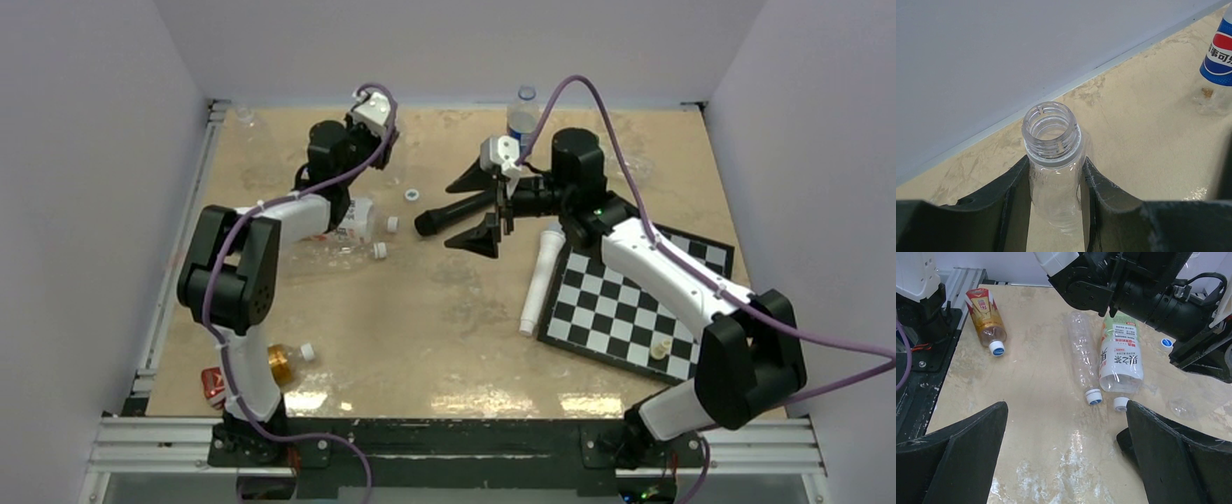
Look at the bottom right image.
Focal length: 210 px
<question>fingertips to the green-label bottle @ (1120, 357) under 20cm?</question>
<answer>No.</answer>
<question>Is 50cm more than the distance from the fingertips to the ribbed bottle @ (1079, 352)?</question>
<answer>Yes.</answer>
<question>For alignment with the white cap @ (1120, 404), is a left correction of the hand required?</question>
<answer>No.</answer>
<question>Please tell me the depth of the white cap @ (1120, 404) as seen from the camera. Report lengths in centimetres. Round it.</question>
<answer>38cm.</answer>
